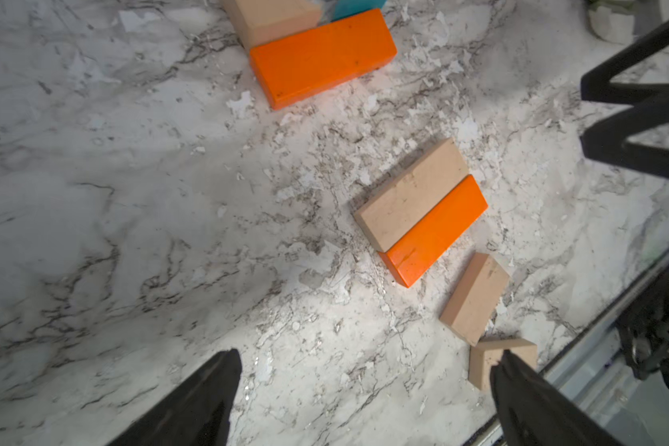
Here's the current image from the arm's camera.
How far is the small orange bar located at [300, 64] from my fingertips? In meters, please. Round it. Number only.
0.15

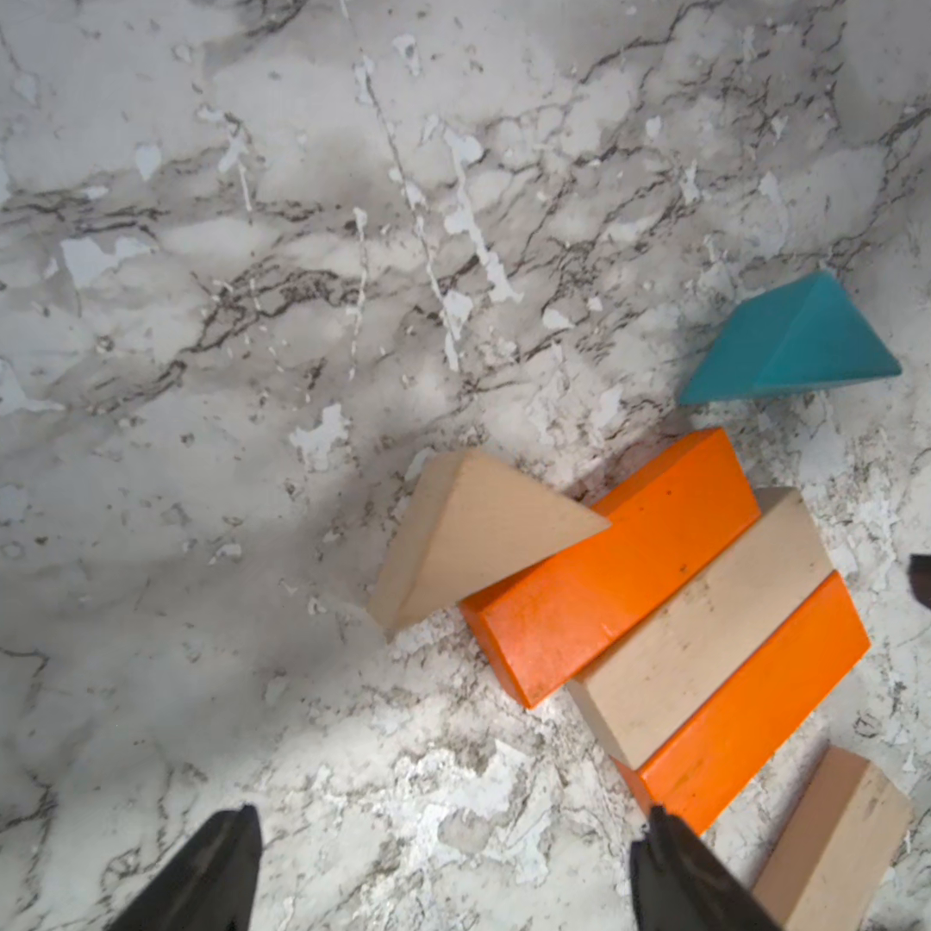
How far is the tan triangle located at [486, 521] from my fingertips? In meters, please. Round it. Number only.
0.06

